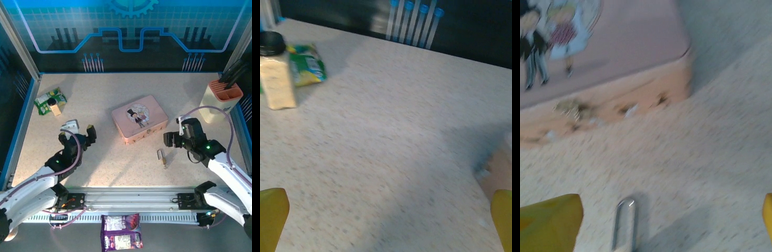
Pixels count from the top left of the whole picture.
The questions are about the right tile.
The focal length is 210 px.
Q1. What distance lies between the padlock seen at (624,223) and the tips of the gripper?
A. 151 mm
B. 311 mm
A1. A.

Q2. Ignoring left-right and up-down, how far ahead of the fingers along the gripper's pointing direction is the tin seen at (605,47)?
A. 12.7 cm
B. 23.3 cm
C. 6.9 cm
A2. A.

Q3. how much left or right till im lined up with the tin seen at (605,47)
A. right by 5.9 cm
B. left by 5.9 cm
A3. B.

